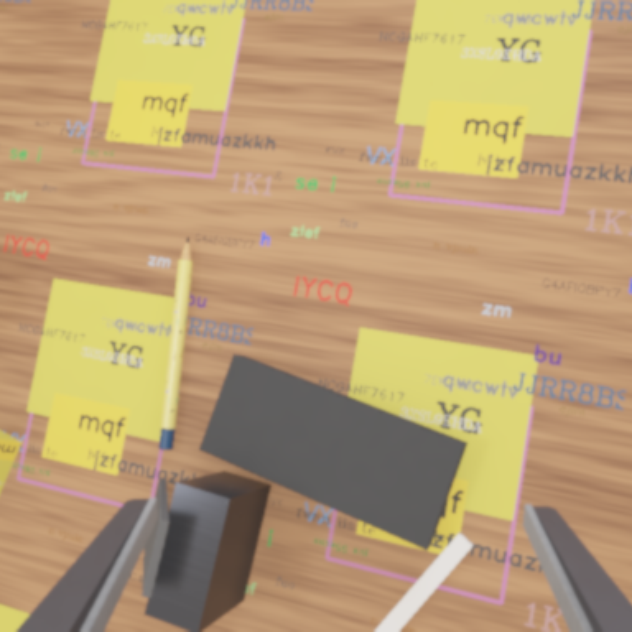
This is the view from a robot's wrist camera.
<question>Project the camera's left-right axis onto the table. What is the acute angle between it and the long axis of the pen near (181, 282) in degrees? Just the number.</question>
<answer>85</answer>
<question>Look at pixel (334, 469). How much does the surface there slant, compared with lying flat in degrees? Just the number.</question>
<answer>0</answer>
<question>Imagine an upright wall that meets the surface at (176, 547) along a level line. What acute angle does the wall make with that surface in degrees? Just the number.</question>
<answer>90</answer>
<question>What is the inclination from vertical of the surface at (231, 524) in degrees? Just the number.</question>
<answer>1</answer>
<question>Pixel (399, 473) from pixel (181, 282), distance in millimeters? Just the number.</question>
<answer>186</answer>
